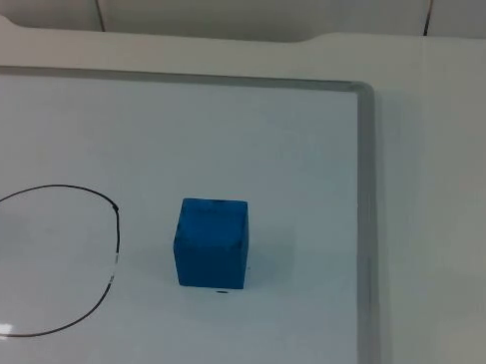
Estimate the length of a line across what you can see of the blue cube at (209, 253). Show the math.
Real size ≈ 6.6 cm
Edge pixels: (208, 286), (213, 200)
Size in pixels = √((213 - 208)² + (286 - 200)²) = 86 px
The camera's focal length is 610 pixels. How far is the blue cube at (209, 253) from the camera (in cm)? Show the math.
Depth = focal length × real size / size in pixels = 610 × 6.6 / 86 = 46.8 cm
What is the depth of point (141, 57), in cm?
67.8
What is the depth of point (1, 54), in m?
0.686
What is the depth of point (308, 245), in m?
0.493
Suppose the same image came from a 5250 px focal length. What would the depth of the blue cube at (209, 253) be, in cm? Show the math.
Depth = focal length × real size / size in pixels = 5250 × 6.6 / 86 = 402.9 cm
